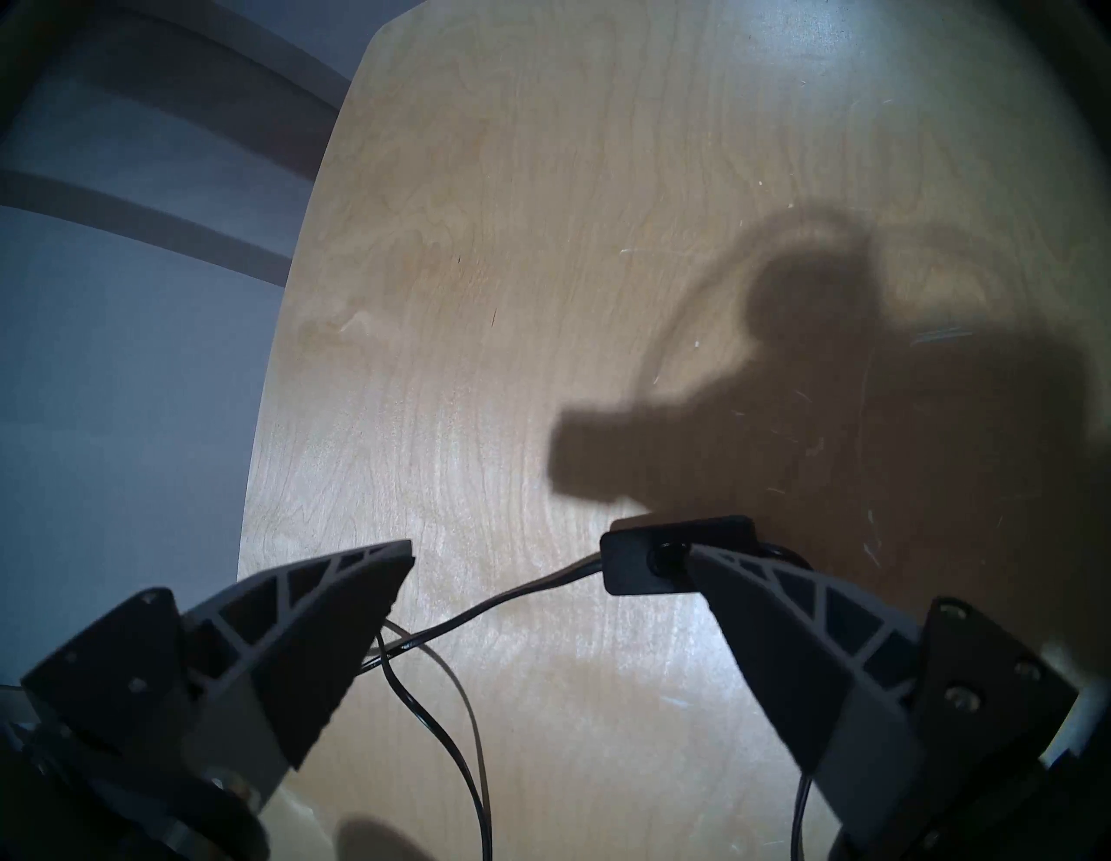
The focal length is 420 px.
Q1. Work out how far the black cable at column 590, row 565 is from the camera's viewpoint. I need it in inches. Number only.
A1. 7.2

